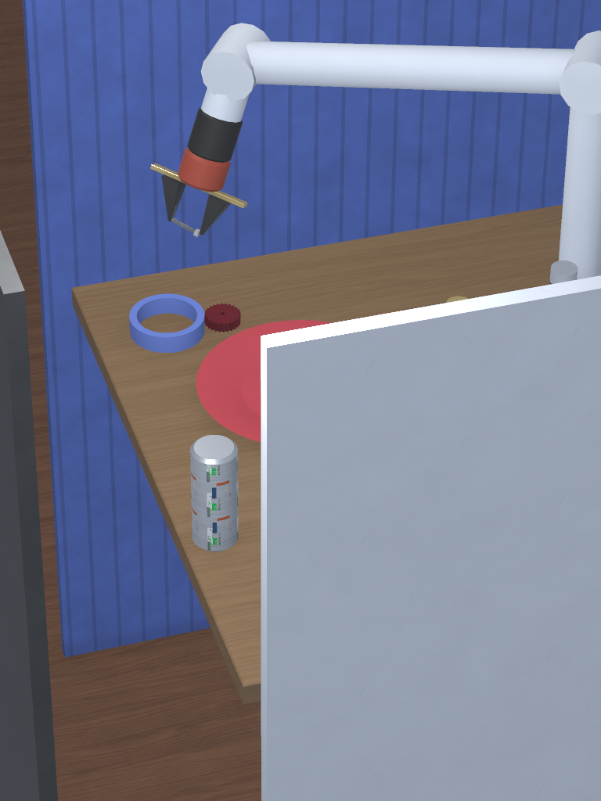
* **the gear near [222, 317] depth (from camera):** 3.4 m
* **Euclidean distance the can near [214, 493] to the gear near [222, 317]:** 0.5 m
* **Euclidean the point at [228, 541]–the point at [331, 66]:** 0.6 m
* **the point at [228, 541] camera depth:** 3.1 m
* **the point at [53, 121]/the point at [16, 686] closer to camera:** the point at [16, 686]
